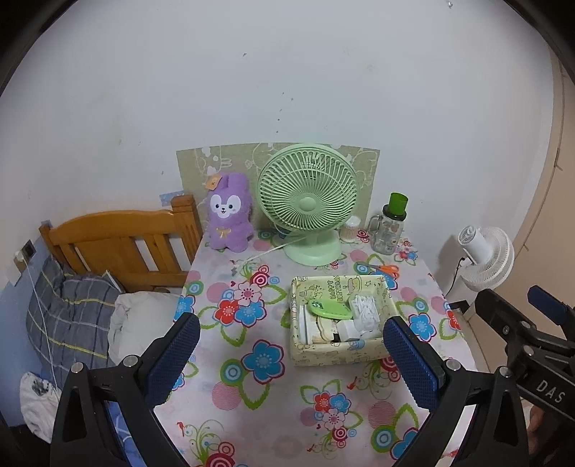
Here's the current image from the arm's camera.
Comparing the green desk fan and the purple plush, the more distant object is the purple plush.
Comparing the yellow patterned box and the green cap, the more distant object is the green cap.
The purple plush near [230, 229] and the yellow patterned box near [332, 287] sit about 33 cm from each other.
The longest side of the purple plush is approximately 23 cm.
